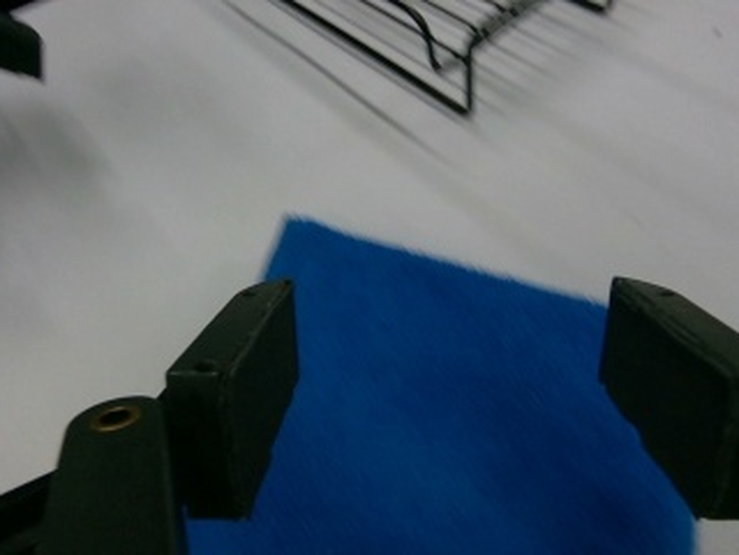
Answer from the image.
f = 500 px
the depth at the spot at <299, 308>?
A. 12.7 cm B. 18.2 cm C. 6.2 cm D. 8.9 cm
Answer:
B
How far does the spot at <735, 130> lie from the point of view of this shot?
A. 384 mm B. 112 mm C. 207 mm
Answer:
C
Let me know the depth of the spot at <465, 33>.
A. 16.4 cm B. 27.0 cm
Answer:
B
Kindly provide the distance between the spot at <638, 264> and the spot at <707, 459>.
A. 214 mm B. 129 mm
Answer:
B
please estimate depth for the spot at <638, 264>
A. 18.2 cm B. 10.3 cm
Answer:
A
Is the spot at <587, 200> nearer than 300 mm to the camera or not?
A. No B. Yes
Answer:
B
